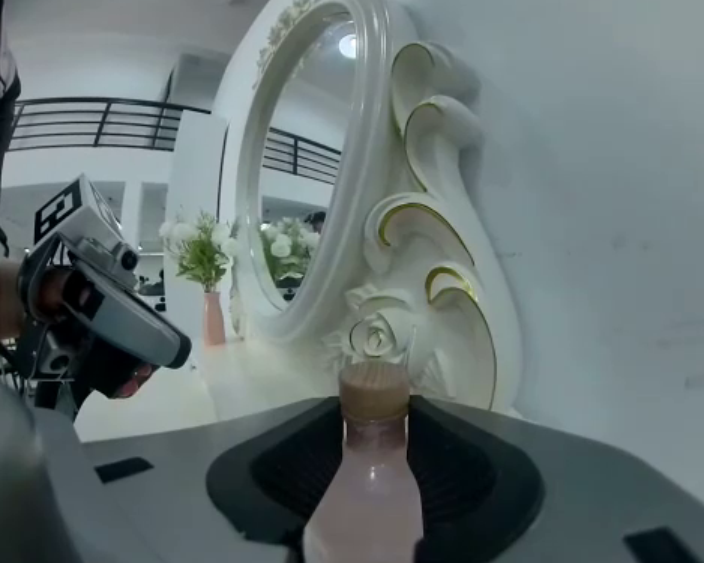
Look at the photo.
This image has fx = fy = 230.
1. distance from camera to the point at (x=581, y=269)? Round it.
10 cm.
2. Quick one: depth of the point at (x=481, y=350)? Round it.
11 cm.
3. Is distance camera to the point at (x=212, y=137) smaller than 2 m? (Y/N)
Y.
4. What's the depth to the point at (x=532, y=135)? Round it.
11 cm.
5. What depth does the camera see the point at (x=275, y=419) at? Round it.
8 cm.
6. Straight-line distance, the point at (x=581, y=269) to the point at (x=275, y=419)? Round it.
18 cm.
